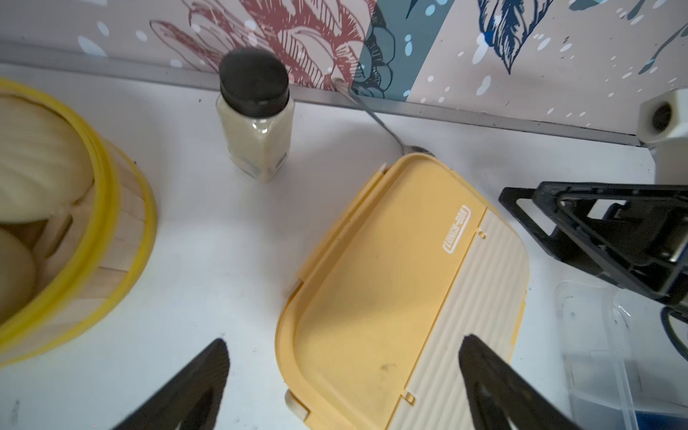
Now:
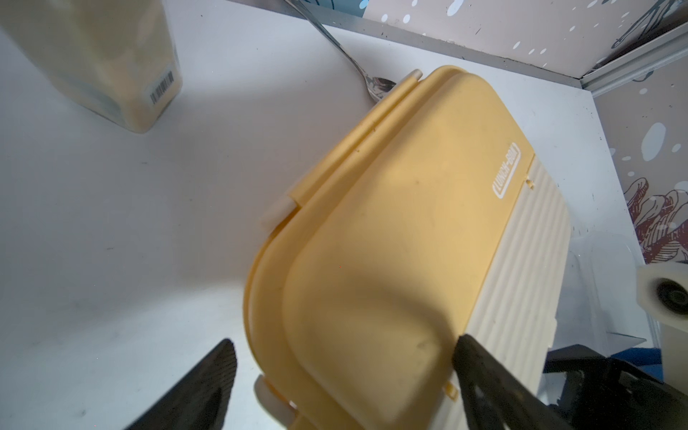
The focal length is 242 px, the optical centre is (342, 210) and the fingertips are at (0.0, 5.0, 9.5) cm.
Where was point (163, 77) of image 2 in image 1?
[283, 155]
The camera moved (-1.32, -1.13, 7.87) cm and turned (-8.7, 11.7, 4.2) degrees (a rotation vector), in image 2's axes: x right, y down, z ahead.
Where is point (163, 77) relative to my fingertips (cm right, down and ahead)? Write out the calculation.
In image 1: (283, 155)
Lens distortion: small
Without the rotation = (283, 155) rotated by (8.7, -11.7, -4.2) degrees = (217, 115)
Parallax in x = 217 - 163 = 54 px
Pixels from centre = 217 - 342 = -125 px
Depth = (focal length * move right - pixels from centre * move ahead) / parallax = (242 * (-1.32) - (-125) * 7.87) / 54 = (-319.44 - (-983.75)) / 54 = 664.31 / 54 = 12.3 cm
Right of the camera ~ -9.1 cm
Down from the camera ~ -6.4 cm
Offset = (right, down, depth) - fingertips = (-9.1, -6.4, 12.3) - (0.0, 5.0, 9.5) = (-9.1, -11.4, 2.8) cm
Is that point where the fingertips would close? no
